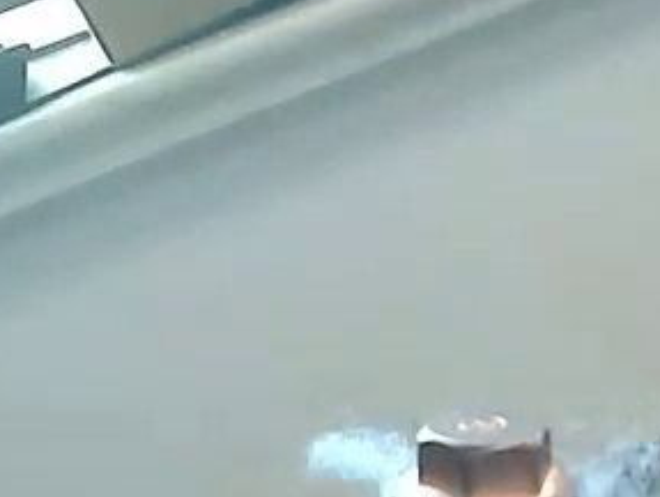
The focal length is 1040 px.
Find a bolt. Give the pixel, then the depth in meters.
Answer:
(484,482), 0.110 meters

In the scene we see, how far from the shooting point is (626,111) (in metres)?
0.483

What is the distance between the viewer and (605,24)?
0.470 meters

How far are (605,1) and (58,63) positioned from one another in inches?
9.39

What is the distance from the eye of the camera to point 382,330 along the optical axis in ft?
1.587

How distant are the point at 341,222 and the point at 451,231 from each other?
5.2 centimetres

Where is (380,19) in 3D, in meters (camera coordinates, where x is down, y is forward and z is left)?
(-0.092, 0.434, -0.021)

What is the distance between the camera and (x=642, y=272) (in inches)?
19.90

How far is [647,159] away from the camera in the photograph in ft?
1.611

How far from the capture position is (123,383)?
18.29 inches

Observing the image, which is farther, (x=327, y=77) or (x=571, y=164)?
(x=571, y=164)

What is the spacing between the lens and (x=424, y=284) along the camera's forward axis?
48.3 centimetres

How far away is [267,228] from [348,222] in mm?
36

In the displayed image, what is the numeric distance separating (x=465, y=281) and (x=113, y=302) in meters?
0.157

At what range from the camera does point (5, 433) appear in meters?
0.460

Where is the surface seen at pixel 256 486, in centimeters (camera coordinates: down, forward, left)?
(11.2, 49.0, 3.5)

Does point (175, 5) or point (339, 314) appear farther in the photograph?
point (339, 314)

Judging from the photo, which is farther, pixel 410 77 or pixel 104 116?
pixel 410 77
